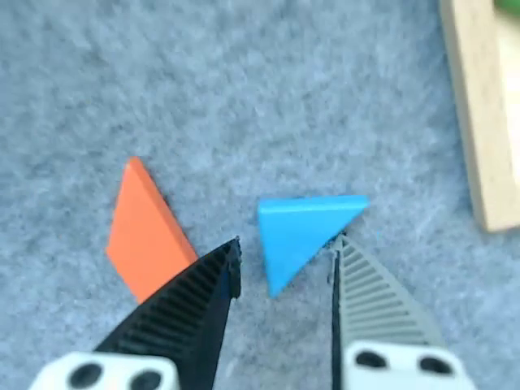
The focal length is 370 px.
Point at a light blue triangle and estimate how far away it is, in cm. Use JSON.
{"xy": [305, 228], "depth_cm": 11.5}
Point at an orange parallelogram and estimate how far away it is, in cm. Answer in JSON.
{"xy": [147, 236], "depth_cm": 12.0}
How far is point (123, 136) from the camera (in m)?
0.117
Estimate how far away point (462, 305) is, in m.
0.129
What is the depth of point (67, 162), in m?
0.122
